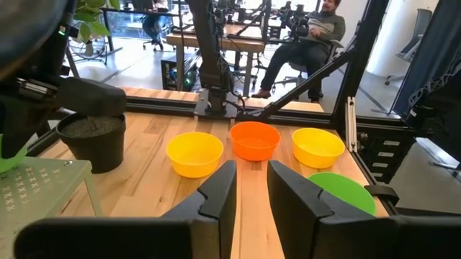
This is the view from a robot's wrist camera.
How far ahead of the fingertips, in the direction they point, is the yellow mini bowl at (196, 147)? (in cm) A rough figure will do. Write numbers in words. Forty centimetres.
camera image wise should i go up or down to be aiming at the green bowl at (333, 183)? Down.
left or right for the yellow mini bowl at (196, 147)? Left.
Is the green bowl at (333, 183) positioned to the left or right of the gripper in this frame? Right.
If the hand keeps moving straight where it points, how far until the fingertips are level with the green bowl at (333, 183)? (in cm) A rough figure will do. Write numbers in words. Twenty-nine centimetres.
